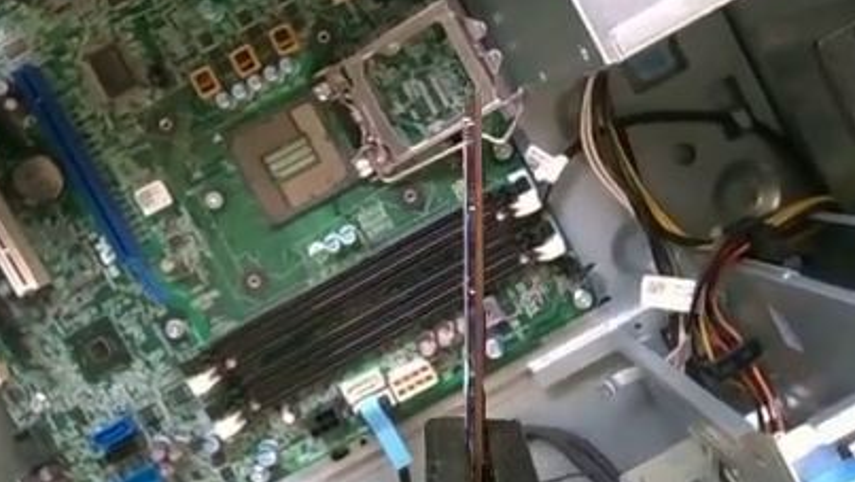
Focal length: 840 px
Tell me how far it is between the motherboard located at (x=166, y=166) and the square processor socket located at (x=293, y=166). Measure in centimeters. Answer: around 5 centimeters
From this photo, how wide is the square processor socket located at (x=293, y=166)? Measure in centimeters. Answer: around 4 centimeters
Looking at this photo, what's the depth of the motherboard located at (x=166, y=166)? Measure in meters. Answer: around 0.35 meters
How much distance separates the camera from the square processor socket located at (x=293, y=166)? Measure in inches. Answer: around 14 inches
